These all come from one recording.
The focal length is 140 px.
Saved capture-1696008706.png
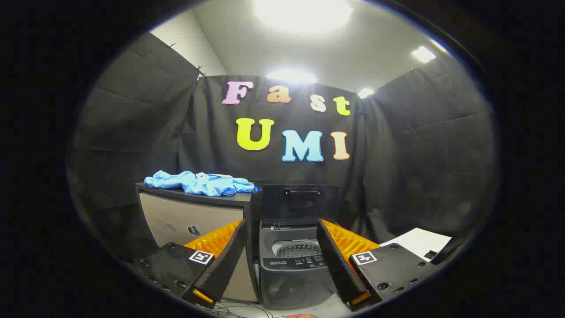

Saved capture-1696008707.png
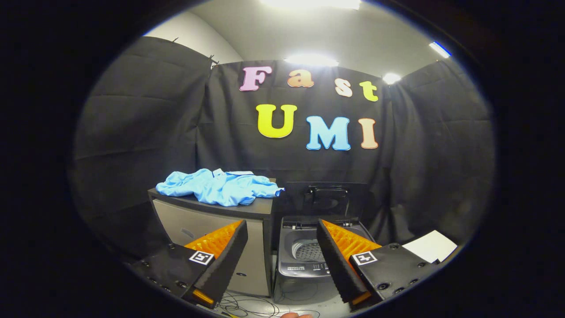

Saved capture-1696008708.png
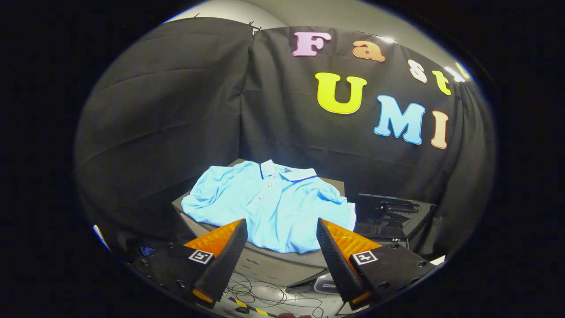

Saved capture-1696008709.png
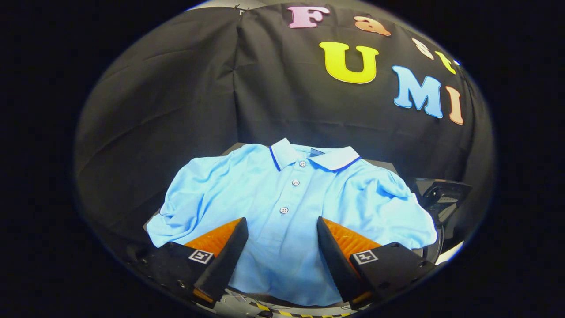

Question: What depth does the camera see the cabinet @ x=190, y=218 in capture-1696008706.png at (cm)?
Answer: 29cm

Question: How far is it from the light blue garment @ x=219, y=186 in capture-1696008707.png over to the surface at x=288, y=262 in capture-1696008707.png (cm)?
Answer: 34cm

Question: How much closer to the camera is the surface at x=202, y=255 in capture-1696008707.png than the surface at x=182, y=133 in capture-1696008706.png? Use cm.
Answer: 84cm

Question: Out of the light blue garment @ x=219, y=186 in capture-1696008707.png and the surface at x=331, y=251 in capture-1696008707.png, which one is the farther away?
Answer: the light blue garment @ x=219, y=186 in capture-1696008707.png

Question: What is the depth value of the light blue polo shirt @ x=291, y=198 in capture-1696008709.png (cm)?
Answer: 18cm

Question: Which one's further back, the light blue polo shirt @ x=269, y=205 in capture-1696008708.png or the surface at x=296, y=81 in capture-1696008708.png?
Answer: the surface at x=296, y=81 in capture-1696008708.png

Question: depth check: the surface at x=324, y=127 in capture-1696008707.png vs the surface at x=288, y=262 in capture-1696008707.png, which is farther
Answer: the surface at x=324, y=127 in capture-1696008707.png

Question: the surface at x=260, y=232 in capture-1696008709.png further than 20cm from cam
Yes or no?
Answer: no

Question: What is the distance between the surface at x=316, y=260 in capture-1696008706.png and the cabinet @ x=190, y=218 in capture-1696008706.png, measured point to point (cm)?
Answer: 39cm

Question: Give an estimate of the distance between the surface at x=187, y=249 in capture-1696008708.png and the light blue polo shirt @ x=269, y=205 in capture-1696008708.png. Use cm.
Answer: 23cm

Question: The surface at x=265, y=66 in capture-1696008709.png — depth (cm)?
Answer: 57cm

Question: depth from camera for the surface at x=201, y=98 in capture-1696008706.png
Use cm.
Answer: 101cm

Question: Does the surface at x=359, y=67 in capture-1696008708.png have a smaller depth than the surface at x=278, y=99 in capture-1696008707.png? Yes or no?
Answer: yes

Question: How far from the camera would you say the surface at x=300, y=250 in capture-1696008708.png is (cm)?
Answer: 19cm

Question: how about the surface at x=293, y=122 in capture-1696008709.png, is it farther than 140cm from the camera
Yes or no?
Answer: no

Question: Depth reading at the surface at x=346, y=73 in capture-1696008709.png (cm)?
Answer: 55cm

